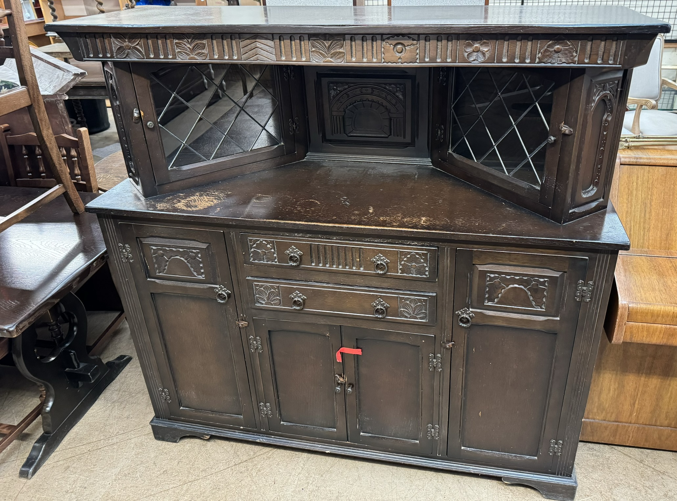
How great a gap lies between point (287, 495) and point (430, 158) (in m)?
1.47

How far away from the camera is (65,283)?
2230mm

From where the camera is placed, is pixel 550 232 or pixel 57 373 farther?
pixel 57 373

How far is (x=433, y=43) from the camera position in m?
1.54

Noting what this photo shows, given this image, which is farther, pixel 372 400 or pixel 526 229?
pixel 372 400

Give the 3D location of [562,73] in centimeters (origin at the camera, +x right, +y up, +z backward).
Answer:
(64, 50, -153)

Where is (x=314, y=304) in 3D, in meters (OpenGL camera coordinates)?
(-0.09, -0.20, -1.95)

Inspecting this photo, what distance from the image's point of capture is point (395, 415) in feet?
6.95

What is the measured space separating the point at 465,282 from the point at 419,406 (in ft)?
1.91

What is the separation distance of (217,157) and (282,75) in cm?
41

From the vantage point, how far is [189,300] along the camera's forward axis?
2086mm

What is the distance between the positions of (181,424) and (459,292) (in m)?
1.41

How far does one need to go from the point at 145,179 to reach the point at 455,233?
1136 mm

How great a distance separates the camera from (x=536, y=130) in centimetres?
169

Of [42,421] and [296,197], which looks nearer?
[296,197]

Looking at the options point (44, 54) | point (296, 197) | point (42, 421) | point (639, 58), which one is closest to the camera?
point (639, 58)

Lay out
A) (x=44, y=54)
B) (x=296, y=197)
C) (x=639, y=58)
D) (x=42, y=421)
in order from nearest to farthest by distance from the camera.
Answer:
(x=639, y=58), (x=296, y=197), (x=42, y=421), (x=44, y=54)

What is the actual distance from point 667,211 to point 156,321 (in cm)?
202

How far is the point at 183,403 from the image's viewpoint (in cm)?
236

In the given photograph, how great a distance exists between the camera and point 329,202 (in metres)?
1.93

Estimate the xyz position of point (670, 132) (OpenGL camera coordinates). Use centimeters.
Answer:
(151, 53, -245)

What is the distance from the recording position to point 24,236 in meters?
2.57

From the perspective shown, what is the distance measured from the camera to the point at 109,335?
3.01m
